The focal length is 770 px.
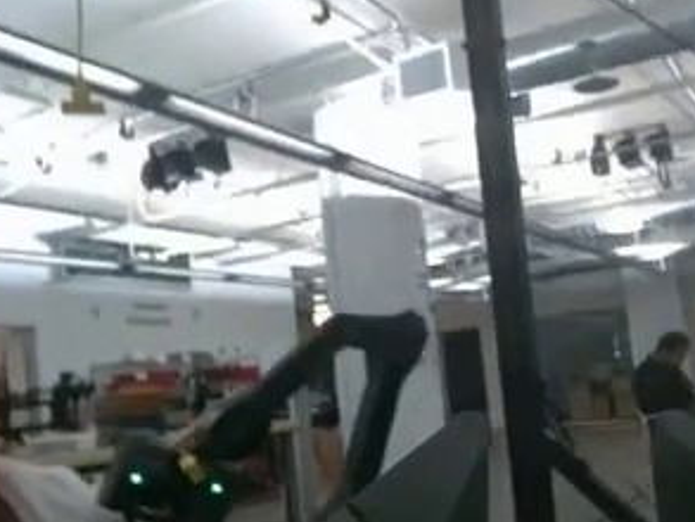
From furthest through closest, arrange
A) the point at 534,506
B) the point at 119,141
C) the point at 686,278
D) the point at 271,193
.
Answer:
the point at 271,193 → the point at 119,141 → the point at 686,278 → the point at 534,506

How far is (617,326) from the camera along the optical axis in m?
4.26

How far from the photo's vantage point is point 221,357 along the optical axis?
196.62 inches

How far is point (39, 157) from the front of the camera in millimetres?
4759

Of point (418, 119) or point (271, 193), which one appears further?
point (271, 193)

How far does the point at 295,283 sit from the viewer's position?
5138mm

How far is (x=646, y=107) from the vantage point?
444.1 centimetres

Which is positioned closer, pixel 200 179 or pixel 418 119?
pixel 418 119

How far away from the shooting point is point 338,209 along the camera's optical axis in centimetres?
416.5

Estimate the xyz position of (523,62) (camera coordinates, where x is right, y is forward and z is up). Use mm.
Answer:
(859, 3716, 965)

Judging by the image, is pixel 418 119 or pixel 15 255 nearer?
pixel 418 119

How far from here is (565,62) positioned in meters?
3.68

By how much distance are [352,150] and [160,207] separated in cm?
141.5

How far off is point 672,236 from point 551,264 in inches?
28.97

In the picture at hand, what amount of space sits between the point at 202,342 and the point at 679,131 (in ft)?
10.43

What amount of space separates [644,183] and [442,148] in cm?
122.2

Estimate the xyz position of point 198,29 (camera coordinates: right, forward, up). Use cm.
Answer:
(-64.5, 374.2, 103.9)

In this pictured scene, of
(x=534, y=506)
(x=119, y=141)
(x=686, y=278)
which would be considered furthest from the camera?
(x=119, y=141)

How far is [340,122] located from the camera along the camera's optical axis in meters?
4.28

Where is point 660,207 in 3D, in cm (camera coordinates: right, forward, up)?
(185.3, 434.3, 32.5)

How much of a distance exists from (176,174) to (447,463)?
4.69 metres

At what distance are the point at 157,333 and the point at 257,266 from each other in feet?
2.38

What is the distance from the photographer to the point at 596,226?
4443 millimetres
